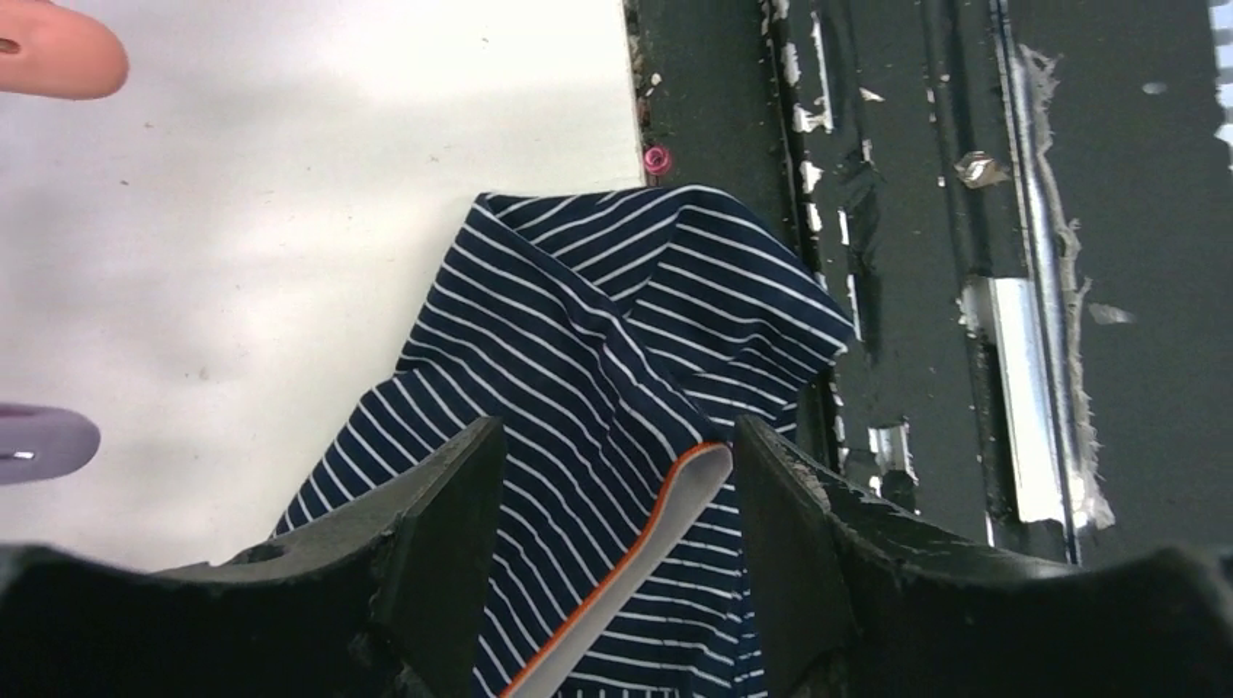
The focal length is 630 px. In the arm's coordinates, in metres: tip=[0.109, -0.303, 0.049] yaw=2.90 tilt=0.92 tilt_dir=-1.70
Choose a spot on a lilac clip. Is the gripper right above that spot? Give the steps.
Lilac clip: at (48, 436)
Where the gripper would land: (627, 423)
Error right in the image ≈ -0.115 m
Error up in the image ≈ 0.002 m
Image right, in the arm's axes = (cos(yaw), sin(yaw)) = (cos(2.90), sin(2.90)) = (-0.971, 0.239)
Image up, in the arm's axes = (-sin(yaw), cos(yaw)) = (-0.239, -0.971)
Move = error right · image right + error up · image up = -0.115 · (-0.971, 0.239) + 0.002 · (-0.239, -0.971) = (0.111, -0.029) m
Target = tip + move = (0.109, -0.303) + (0.111, -0.029) = (0.220, -0.332) m
Distance to move = √(0.111² + (-0.029)²) = 0.115 m
Lined up (within 0.02 m)? 0.115 ≥ 0.02, so no
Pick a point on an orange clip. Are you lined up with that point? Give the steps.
Orange clip: at (61, 51)
Where the gripper would land: (627, 423)
Error right in the image ≈ -0.083 m
Error up in the image ≈ 0.068 m
Image right, in the arm's axes = (cos(yaw), sin(yaw)) = (cos(2.90), sin(2.90)) = (-0.971, 0.239)
Image up, in the arm's axes = (-sin(yaw), cos(yaw)) = (-0.239, -0.971)
Move = error right · image right + error up · image up = -0.083 · (-0.971, 0.239) + 0.068 · (-0.239, -0.971) = (0.064, -0.086) m
Target = tip + move = (0.109, -0.303) + (0.064, -0.086) = (0.173, -0.389) m
Distance to move = √(0.064² + (-0.086)²) = 0.107 m
Lined up (within 0.02 m)? 0.107 ≥ 0.02, so no
